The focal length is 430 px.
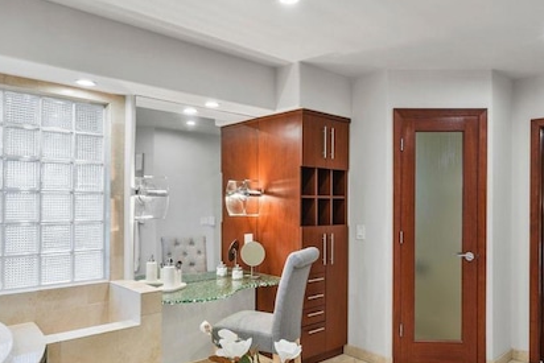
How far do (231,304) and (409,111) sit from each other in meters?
2.24

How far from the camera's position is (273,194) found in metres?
3.75

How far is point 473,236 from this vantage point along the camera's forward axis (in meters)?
3.53

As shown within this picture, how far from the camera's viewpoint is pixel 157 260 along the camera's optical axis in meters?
3.44

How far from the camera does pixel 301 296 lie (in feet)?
10.3

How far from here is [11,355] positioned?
2.01 m

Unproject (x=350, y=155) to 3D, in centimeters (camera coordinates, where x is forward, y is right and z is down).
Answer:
(394, 72, -24)

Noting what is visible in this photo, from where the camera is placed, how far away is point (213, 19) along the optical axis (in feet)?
8.90

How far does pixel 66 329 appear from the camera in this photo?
2.91 metres

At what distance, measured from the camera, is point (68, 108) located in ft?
10.1

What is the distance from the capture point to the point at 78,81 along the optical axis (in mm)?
2835

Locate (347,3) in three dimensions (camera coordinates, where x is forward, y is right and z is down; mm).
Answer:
(2480, 431, -1002)

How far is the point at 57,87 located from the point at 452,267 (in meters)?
3.31

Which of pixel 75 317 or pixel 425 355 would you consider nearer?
pixel 75 317

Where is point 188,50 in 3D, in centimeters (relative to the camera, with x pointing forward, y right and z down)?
(314, -60, -93)

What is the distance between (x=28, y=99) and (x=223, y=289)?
1860 mm

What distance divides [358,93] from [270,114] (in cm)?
83

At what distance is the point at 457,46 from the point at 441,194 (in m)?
1.19

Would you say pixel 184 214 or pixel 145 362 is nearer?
pixel 145 362

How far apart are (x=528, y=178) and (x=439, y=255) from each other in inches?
41.2

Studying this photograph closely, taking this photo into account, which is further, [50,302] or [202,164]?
[202,164]
